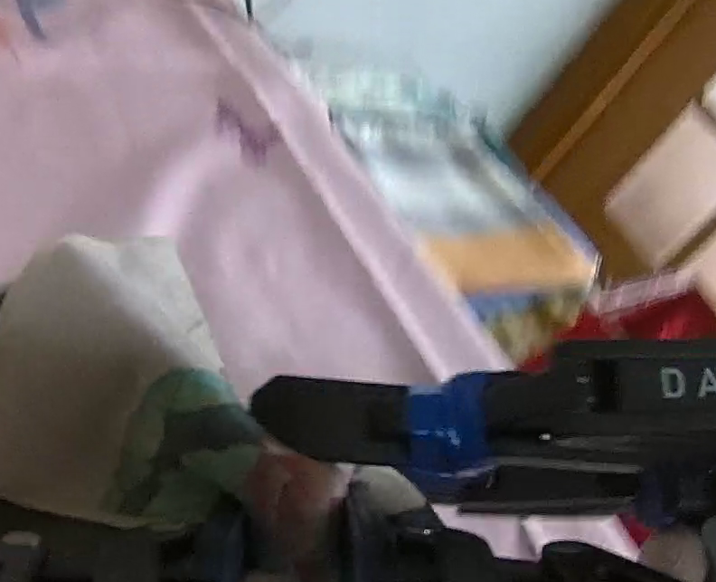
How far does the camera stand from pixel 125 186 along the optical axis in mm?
333

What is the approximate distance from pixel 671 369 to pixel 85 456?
11.0 centimetres

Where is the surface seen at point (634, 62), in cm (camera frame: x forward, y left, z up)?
(132.8, -60.4, 50.3)

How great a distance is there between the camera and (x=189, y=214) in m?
0.343

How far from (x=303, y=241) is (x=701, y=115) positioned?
48.64 inches

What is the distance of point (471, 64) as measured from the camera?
3.809ft

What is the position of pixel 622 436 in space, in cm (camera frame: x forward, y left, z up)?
(10.9, -4.6, -2.5)

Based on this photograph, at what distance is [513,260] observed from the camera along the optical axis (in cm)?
67.7

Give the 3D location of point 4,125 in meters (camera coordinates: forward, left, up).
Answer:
(0.317, 0.187, 0.091)

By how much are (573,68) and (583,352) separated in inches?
55.12

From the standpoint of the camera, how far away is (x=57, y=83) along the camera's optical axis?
360 millimetres

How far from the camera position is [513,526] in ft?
1.034

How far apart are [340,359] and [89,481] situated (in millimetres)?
216

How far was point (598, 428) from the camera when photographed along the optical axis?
11.0cm

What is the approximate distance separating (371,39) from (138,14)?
555mm

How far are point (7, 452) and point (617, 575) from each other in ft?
0.368

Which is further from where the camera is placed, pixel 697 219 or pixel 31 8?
pixel 697 219

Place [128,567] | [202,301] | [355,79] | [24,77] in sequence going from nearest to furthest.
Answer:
[128,567] < [202,301] < [24,77] < [355,79]

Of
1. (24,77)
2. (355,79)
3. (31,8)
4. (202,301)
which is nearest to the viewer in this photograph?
(202,301)

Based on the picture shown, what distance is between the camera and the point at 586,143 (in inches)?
57.74

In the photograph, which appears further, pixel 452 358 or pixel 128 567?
pixel 452 358

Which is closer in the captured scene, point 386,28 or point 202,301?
point 202,301

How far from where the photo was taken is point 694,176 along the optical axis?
131.8 centimetres
